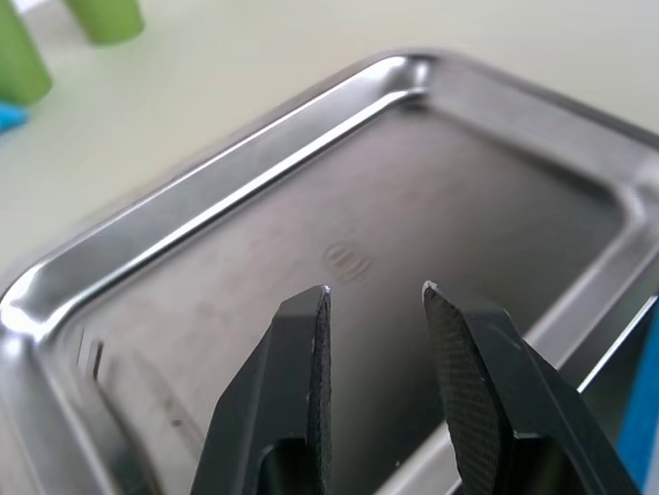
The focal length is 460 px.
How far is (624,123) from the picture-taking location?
23.3 cm

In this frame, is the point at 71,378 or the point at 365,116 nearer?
the point at 71,378

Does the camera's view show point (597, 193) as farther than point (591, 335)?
Yes

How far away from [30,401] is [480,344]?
0.647 feet

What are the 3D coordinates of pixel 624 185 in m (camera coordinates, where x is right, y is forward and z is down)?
(0.148, 0.225, -0.031)

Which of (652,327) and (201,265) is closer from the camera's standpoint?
(652,327)

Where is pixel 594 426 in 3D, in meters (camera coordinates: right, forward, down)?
(0.035, 0.059, 0.024)

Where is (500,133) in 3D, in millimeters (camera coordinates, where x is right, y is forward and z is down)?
(101, 269, -67)

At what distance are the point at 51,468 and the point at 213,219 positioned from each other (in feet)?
0.45

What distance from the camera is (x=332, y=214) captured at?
0.823ft

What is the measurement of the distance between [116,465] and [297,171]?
0.17 m

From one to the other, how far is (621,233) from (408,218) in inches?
3.98

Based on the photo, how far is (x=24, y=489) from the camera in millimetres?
161

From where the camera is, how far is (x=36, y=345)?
0.21 m

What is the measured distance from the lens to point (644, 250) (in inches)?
7.81

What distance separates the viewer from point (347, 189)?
26.2cm

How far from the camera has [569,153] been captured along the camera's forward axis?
0.24 metres

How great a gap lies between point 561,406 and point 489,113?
24.6 cm

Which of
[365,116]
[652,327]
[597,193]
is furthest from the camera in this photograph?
[365,116]

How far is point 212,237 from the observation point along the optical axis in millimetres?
248

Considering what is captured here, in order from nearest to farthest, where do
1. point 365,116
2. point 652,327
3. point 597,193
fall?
1. point 652,327
2. point 597,193
3. point 365,116

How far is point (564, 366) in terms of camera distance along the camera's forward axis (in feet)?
0.55
